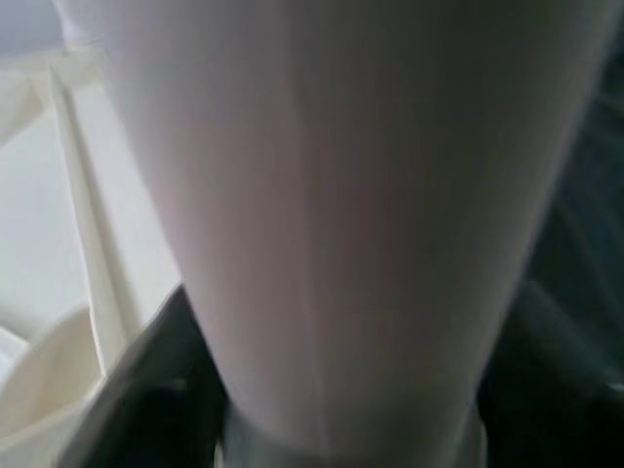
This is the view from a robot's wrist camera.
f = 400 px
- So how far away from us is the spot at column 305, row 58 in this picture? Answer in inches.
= 1.8
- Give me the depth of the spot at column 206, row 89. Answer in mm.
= 51
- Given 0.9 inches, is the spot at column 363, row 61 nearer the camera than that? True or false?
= False
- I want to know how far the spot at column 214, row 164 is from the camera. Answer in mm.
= 55
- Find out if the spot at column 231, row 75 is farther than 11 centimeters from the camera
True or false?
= False
